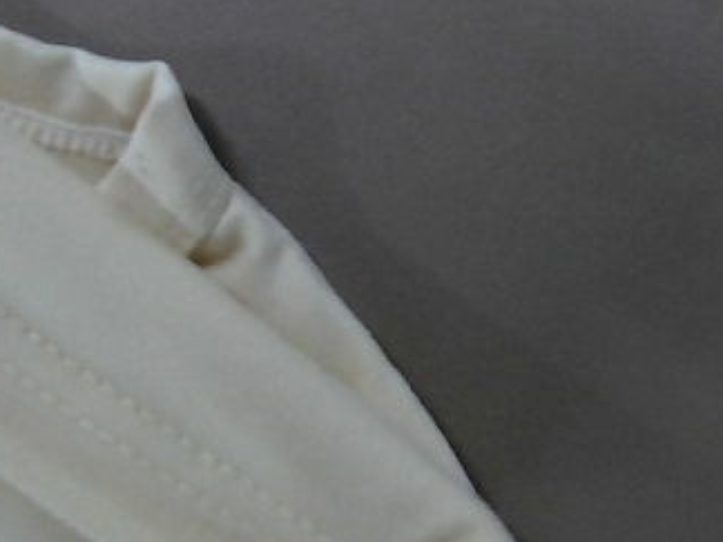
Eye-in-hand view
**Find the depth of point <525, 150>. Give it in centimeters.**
15.4 centimeters.

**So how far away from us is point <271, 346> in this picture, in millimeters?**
157 millimeters.

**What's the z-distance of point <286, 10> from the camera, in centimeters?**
15.7 centimeters.

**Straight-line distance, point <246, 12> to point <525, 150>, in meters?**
0.048 meters.

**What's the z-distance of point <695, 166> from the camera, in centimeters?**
15.1 centimeters.

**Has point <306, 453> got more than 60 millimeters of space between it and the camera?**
Yes.

